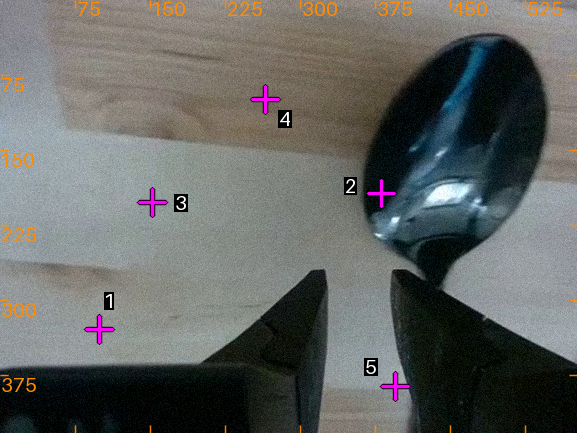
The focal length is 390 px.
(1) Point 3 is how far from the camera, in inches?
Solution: 4.6
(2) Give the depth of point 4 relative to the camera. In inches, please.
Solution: 4.0
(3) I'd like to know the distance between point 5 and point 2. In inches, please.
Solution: 3.4
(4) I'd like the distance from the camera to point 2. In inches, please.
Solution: 4.0
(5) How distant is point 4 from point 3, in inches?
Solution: 1.8
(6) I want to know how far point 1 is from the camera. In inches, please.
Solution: 5.5
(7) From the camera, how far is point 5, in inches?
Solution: 5.7
